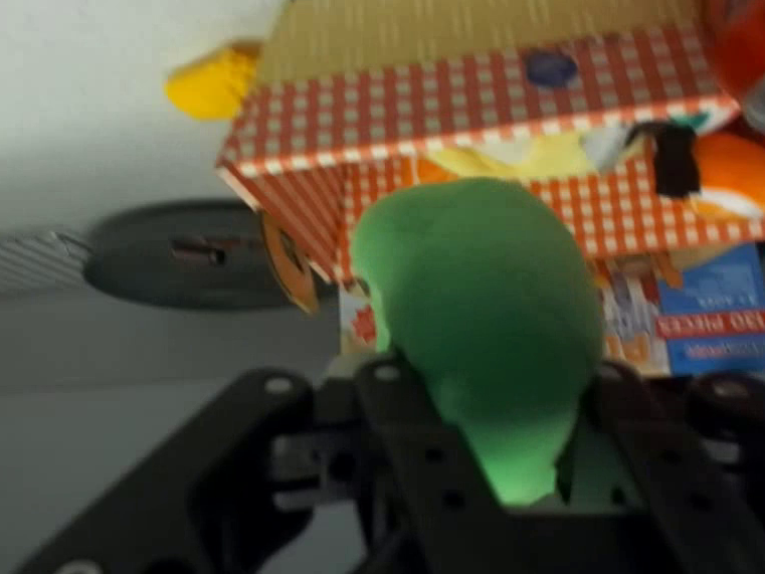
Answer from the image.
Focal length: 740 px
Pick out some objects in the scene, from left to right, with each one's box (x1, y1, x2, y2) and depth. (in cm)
yellow toy: [165, 42, 260, 121], 39.6 cm
yellow toy: [426, 126, 641, 182], 38.3 cm

